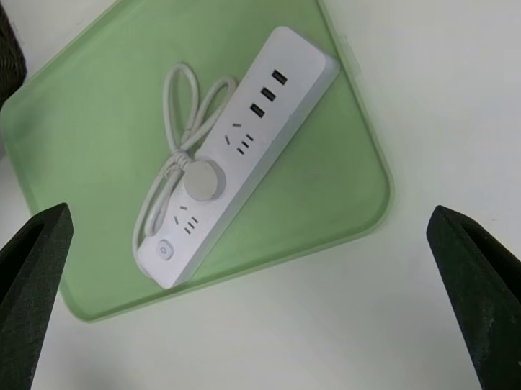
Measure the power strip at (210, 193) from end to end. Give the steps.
True span ≈ 23.4 cm
Endpoints: (153, 279), (311, 43)
Span in pixels = √((311 − 153)² + (279 − 43)²) = 284 px
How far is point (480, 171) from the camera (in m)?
0.30
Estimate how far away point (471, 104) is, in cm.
29.9
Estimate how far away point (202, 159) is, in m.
0.37
